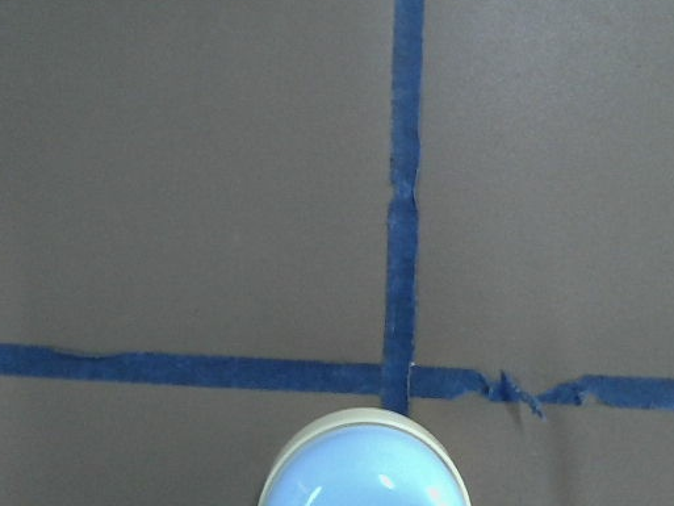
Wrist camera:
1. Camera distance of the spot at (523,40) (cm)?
20.4cm
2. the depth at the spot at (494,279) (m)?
0.198m
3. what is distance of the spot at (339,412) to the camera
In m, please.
0.192m
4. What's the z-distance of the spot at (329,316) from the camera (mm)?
198mm
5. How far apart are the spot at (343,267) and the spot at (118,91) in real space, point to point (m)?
0.096m
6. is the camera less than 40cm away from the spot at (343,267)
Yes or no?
yes
